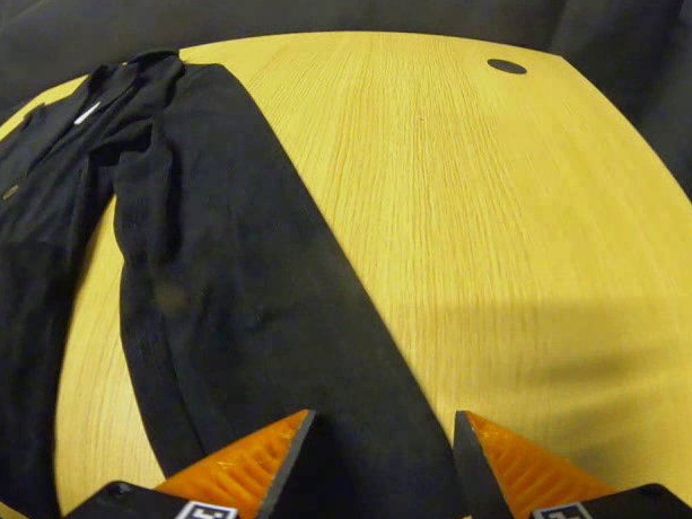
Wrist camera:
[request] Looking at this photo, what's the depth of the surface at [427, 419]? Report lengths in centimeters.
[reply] 15.1 cm
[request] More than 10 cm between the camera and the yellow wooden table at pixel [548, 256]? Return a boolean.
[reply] True
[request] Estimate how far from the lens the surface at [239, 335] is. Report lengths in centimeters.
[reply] 18.4 cm
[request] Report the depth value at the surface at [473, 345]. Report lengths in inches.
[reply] 7.0 in
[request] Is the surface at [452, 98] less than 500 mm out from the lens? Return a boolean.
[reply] True
